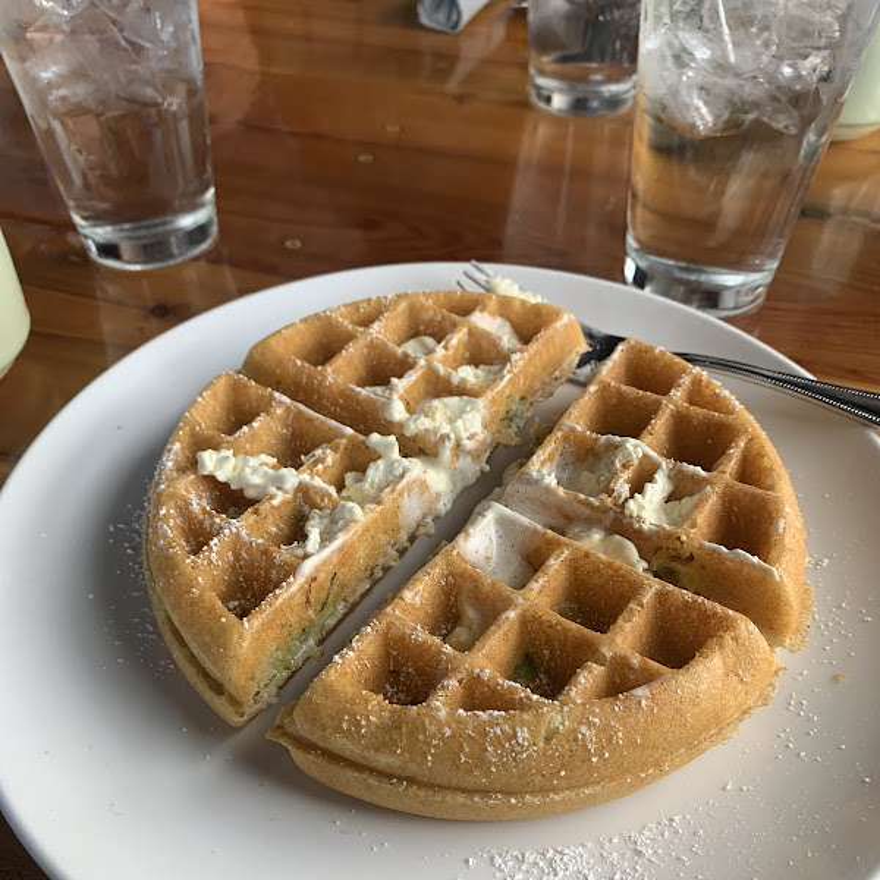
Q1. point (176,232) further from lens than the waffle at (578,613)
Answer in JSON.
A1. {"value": true}

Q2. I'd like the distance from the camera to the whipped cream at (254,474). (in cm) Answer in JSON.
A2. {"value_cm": 39.0}

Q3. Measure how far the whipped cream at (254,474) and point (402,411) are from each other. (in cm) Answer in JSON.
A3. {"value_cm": 4.8}

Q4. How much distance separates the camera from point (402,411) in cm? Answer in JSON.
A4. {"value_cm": 41.3}

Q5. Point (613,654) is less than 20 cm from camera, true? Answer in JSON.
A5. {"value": false}

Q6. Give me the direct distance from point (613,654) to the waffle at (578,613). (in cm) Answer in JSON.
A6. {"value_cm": 3.2}

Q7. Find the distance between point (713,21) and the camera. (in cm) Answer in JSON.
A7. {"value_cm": 41.9}

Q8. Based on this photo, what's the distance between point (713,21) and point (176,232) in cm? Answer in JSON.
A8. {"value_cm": 19.7}

